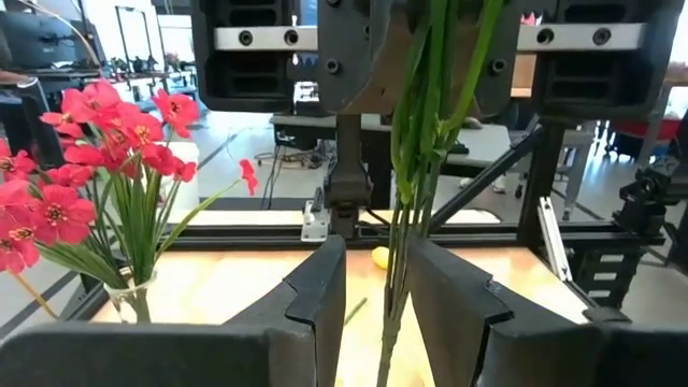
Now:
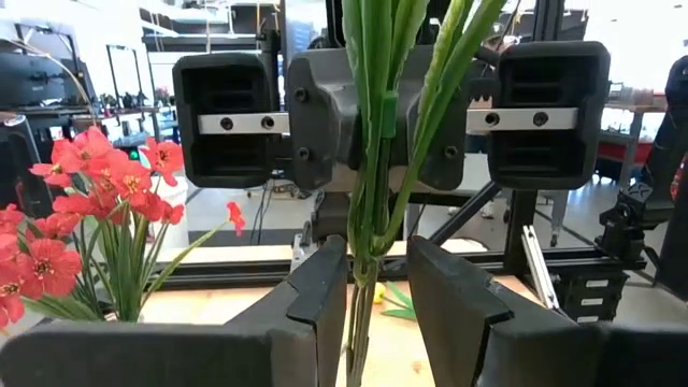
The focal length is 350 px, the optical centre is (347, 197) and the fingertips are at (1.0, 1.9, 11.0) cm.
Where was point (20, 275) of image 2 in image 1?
[34, 220]
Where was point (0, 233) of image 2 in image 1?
[12, 179]
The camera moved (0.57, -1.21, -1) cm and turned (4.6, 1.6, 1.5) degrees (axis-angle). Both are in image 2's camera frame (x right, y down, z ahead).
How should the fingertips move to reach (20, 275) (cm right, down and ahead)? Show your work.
Same point in image 1: (34, 220)
Lens distortion: small
With the camera's turn undone = (34, 220) rotated by (-4.6, -1.6, -1.5) degrees = (14, 258)
Shift in y = 258 − 275 = -17 px
Pixels from centre = 258 − 197 = 61 px
Depth = (focal length × move down − pixels from centre × move ahead) ÷ shift = (350 × (-1.21) − 61 × (-1)) ÷ (-17) = (-423.5 − (-61)) ÷ (-17) = -362.5 ÷ (-17) = 21.3 cm
Right of the camera ≈ -20.1 cm
Down from the camera ≈ 4.9 cm
From the fingertips = (right, down, depth) − fingertips = (-20.1, 4.9, 21.3) − (1.0, 1.9, 11.0) = (-21.1, 3.0, 10.3) cm
Between the fingers? no
